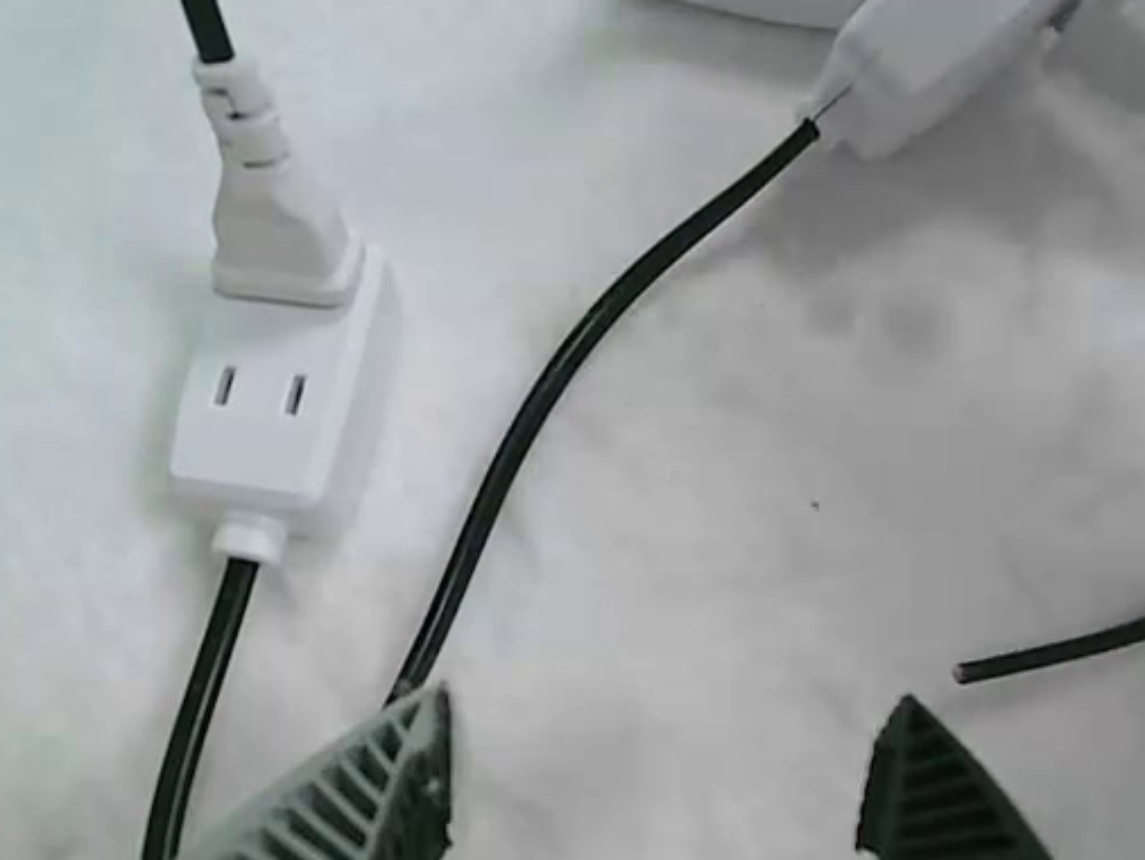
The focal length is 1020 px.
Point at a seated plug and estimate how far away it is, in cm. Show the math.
Position in the image: (268, 216)
Edges: (271, 90), (290, 305)
Size in pixels = √((290 - 271)² + (305 - 90)²) = 216 px
True size ≈ 3.0 cm
Depth = focal length × true size / size in pixels = 1020 × 3.0 / 216 = 14.2 cm
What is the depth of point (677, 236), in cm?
16.8
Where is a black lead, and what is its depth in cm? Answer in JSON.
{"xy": [512, 444], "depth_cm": 16.3}
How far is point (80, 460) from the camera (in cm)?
17.2
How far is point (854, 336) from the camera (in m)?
0.168
